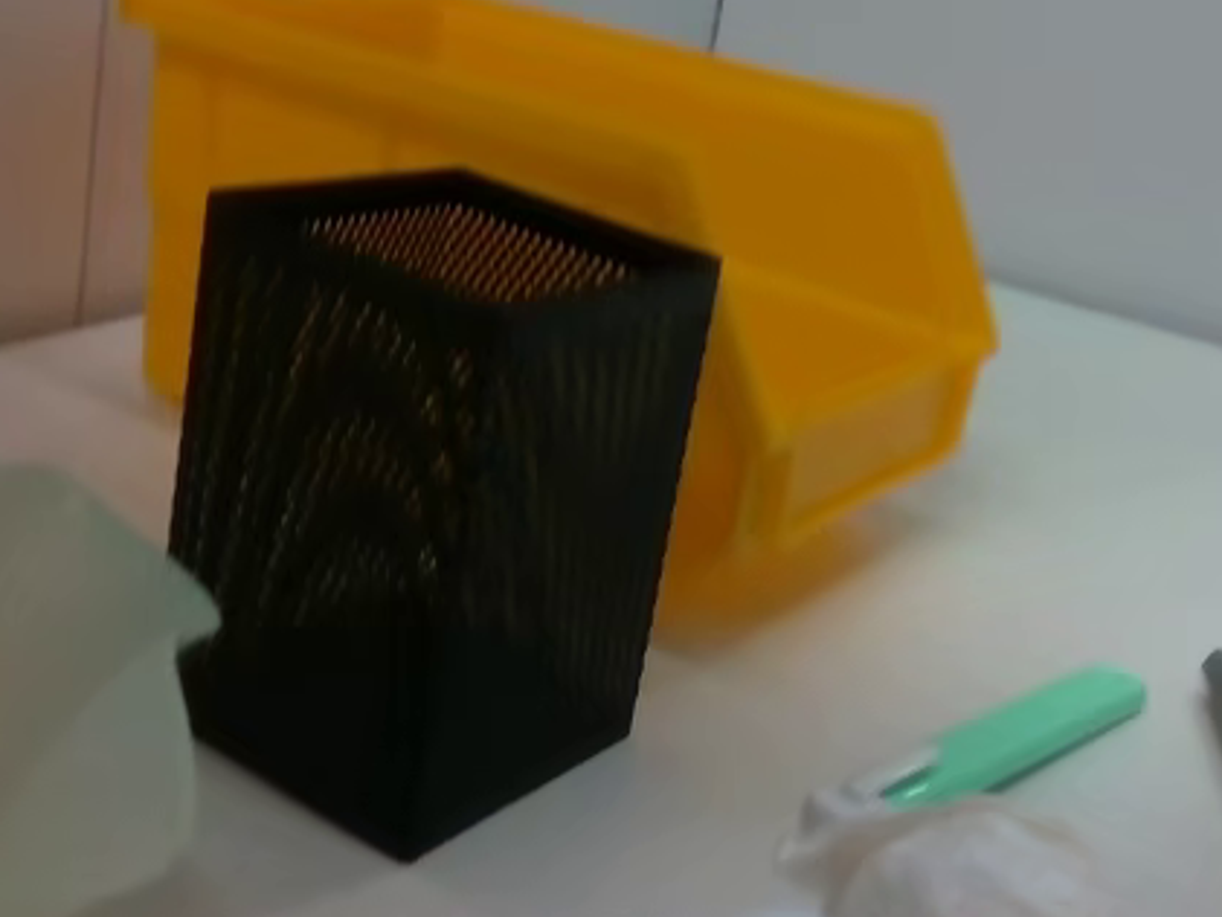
<question>how wide is the pen holder at (x=436, y=491), more than 5 cm? (Y/N)</question>
<answer>Y.</answer>
<question>How far does the pen holder at (x=436, y=491) extend at its longest (centimetres)?</question>
<answer>13.5 cm.</answer>
<question>Of the pen holder at (x=436, y=491) and the art knife at (x=999, y=741), which sits deeper in the scene?</question>
<answer>The art knife.</answer>
<question>Guess how far the trash can at (x=811, y=248) is from the lens. Report lengths in centimetres.</question>
<answer>52.0 cm.</answer>
